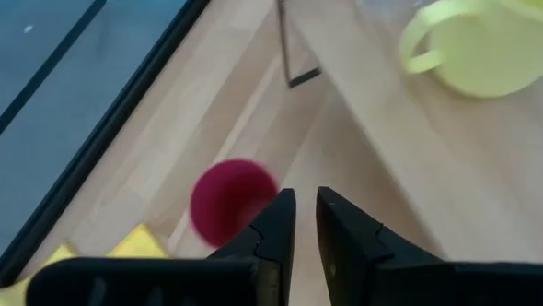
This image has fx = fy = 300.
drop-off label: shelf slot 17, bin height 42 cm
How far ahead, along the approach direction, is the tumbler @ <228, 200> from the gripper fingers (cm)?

The tumbler @ <228, 200>: 17.5 cm.

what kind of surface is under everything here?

a light wood-look surface

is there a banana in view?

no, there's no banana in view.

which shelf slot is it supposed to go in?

shelf slot 17

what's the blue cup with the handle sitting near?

the cup with the handle is pale yellow-green, not blue

